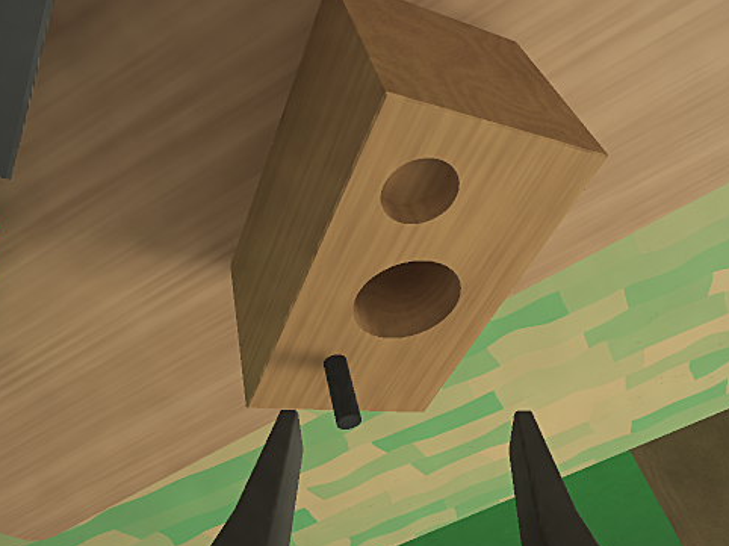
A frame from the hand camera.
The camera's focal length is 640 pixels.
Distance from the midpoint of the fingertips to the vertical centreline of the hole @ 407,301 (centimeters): 1.4
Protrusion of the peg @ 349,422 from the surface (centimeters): 1.9
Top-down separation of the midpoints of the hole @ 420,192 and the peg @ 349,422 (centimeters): 5.8
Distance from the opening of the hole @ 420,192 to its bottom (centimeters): 0.7
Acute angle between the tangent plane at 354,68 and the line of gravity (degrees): 0
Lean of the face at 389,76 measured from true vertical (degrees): 0
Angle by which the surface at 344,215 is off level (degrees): 1
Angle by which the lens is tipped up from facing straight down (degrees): 46
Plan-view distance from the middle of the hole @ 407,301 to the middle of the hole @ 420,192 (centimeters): 3.5
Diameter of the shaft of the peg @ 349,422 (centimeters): 0.6
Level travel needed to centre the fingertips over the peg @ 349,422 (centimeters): 2.8
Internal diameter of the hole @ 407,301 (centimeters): 2.9
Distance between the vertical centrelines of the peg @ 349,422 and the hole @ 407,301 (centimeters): 2.8
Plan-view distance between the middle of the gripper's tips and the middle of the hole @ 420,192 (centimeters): 3.0
